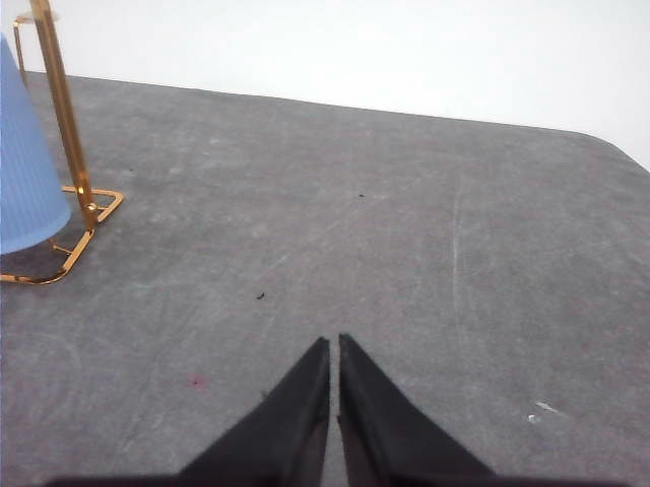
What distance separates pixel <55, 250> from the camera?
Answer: Approx. 33.2 centimeters.
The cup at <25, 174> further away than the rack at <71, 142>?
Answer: No.
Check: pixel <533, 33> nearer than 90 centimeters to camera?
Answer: Yes.
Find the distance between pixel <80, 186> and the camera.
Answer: Approx. 33.1 centimeters.
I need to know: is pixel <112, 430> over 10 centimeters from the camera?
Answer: Yes.
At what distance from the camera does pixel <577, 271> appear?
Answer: Approx. 38.2 centimeters.
